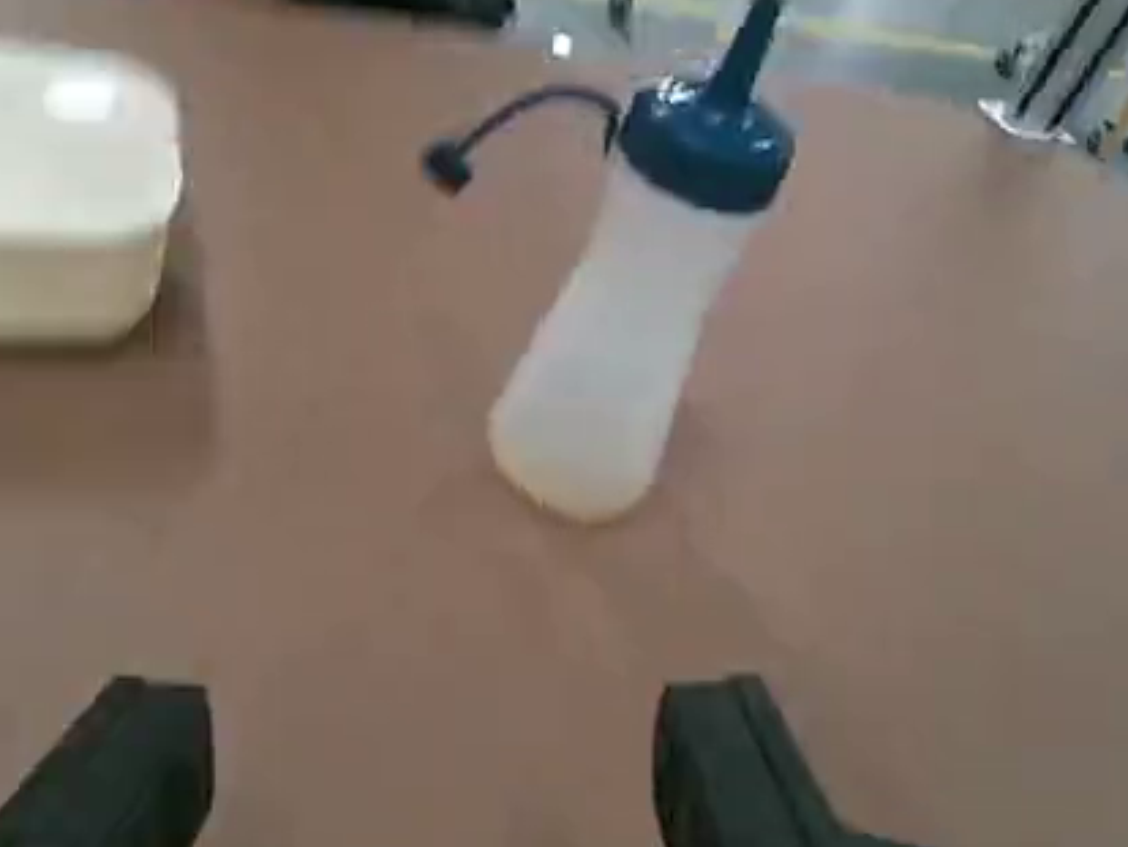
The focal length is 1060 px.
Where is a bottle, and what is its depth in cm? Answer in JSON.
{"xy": [701, 156], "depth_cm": 30.4}
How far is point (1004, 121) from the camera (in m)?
0.832
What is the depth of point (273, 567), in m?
0.349
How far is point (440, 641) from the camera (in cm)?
34.5
